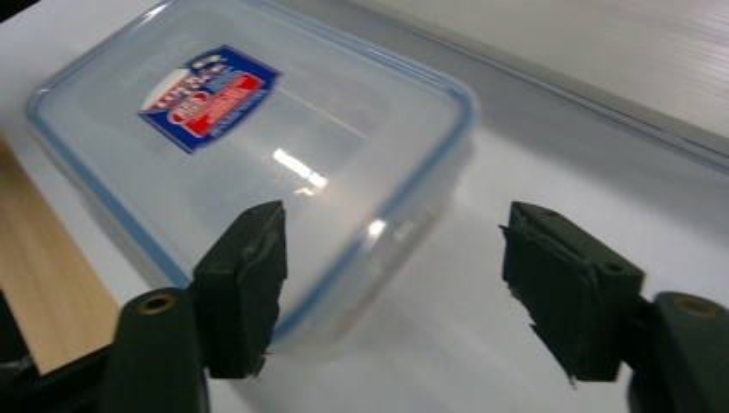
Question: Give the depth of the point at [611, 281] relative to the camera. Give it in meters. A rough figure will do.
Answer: The point at [611, 281] has a depth from the camera of 0.07 meters.

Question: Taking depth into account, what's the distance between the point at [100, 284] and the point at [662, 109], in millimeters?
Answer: distance from the point at [100, 284] to the point at [662, 109] is roughly 322 millimeters

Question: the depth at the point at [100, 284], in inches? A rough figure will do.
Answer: From where the picture was taken, the point at [100, 284] is about 9 inches away.

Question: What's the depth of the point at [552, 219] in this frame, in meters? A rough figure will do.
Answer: The camera sees the point at [552, 219] at a depth of 0.09 meters.

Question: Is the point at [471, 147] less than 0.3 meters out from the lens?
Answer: Yep

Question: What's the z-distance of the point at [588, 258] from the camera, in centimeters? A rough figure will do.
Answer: The camera sees the point at [588, 258] at a depth of 7 centimeters.

